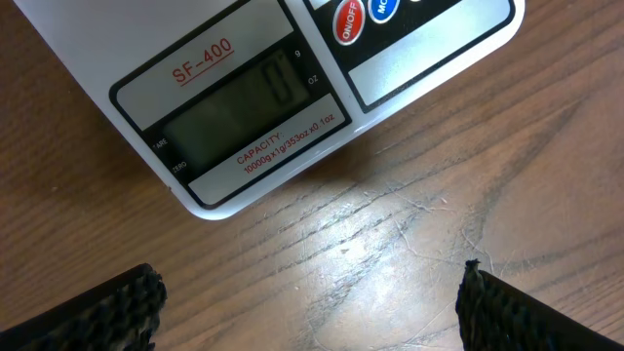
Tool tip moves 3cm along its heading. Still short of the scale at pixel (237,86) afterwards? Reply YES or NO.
YES
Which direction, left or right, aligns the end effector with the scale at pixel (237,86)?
Left
